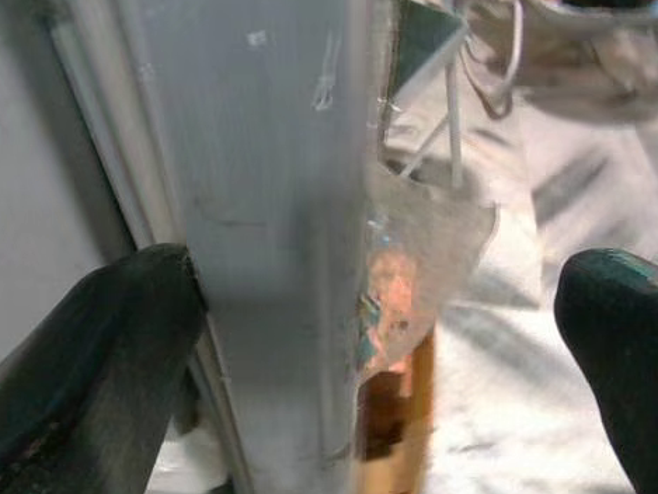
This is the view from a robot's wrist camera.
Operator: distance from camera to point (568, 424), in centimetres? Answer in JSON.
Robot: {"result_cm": 88.1}
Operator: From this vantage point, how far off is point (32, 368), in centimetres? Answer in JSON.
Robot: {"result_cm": 6.4}
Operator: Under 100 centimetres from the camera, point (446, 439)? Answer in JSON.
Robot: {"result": true}
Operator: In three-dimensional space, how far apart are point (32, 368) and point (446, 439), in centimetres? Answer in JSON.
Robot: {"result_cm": 87.5}
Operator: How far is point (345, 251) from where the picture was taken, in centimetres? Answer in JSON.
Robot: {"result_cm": 8.9}
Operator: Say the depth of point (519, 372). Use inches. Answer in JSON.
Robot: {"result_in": 36.8}
